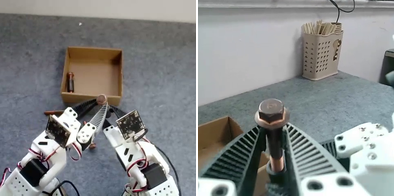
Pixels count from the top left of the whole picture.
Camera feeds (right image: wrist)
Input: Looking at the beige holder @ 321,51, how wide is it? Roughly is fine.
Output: My estimate is 13 centimeters.
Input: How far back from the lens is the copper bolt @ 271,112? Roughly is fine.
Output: It's 10 centimeters away.
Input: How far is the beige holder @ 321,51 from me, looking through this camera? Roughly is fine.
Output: The depth is 61 centimeters.
